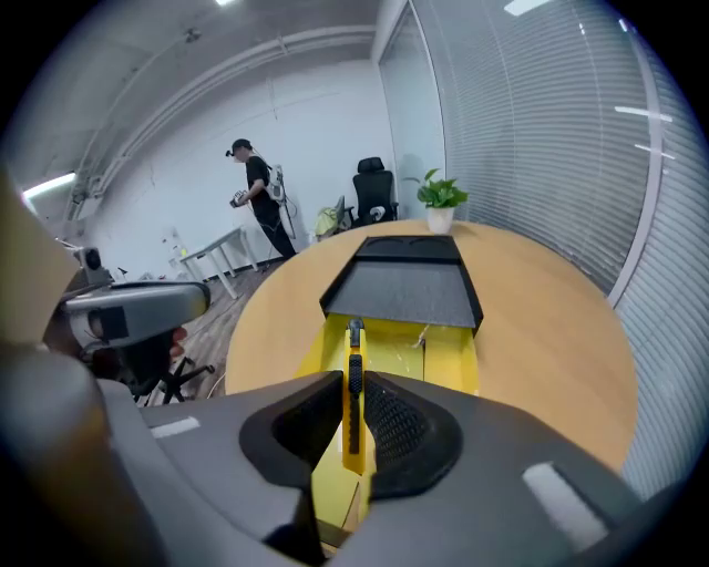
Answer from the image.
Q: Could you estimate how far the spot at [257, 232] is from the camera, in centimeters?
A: approx. 231.6 centimeters
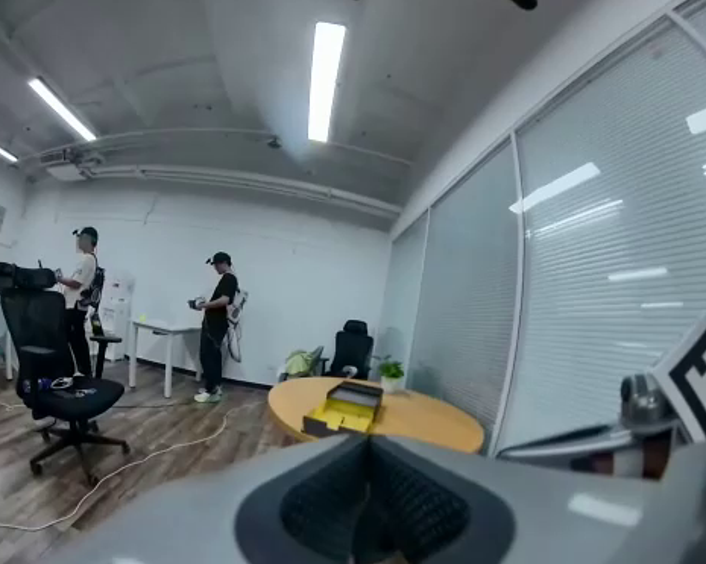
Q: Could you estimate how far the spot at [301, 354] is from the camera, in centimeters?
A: approx. 265.8 centimeters
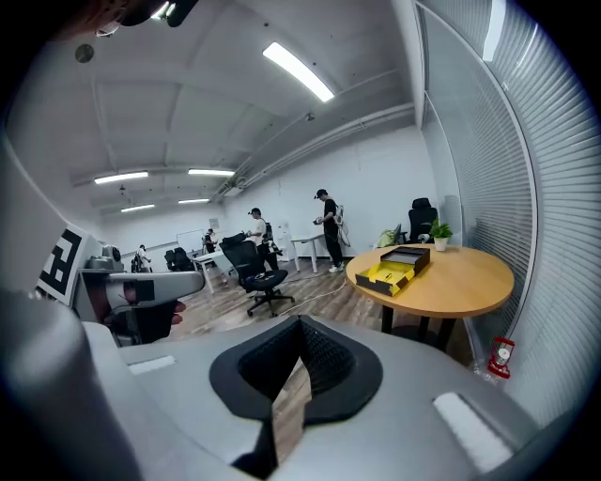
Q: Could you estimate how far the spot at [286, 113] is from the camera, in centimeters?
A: approx. 250.7 centimeters
